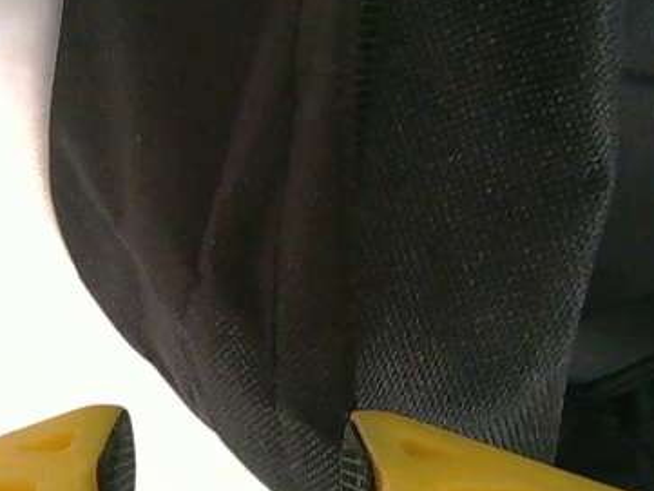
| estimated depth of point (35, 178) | 0.17 m |
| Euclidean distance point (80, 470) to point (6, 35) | 0.12 m |
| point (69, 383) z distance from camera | 0.20 m |
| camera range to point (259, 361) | 0.11 m |
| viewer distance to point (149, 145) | 0.14 m |
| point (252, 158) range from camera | 0.11 m |
